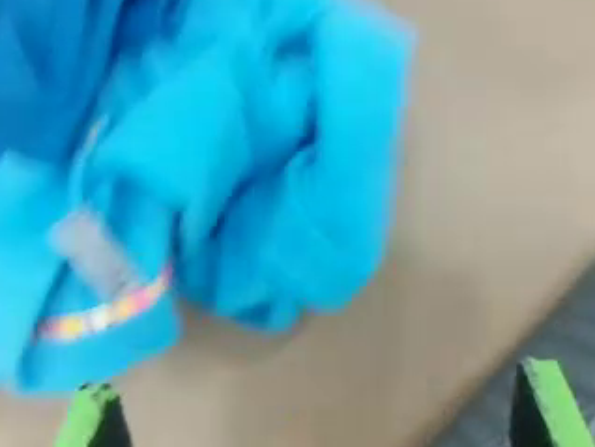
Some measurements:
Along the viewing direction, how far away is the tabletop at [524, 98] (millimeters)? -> 345mm
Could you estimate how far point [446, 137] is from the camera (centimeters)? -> 34cm
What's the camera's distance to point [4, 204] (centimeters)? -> 25cm
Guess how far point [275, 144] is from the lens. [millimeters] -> 265mm
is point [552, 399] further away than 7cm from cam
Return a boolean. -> True
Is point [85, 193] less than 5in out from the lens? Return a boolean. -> False
